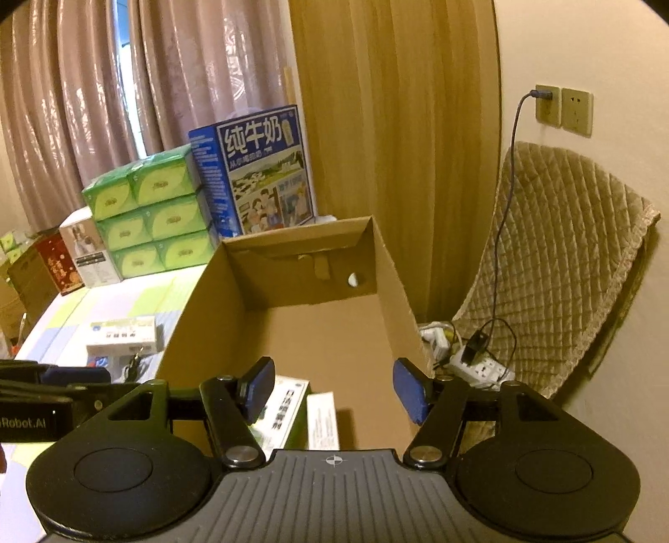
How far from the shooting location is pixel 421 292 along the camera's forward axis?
91.7 cm

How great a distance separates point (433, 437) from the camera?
62mm

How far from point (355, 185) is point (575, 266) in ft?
1.652

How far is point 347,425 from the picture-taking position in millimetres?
313

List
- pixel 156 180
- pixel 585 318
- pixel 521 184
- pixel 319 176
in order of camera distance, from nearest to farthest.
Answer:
1. pixel 585 318
2. pixel 156 180
3. pixel 521 184
4. pixel 319 176

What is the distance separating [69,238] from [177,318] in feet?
1.258

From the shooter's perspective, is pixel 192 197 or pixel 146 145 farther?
pixel 146 145

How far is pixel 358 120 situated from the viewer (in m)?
0.612

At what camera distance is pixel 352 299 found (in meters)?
0.470

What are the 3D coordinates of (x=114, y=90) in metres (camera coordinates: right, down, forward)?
(-1.029, -0.935, 0.981)

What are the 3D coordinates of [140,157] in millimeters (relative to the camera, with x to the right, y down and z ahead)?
(-918, -624, 1197)

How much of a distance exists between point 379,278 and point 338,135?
1.259ft

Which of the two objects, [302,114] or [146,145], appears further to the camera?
[146,145]

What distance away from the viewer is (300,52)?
1.674 ft

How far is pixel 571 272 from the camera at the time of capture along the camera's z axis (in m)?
0.446

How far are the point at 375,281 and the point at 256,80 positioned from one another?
1183 millimetres

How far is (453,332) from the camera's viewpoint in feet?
2.489
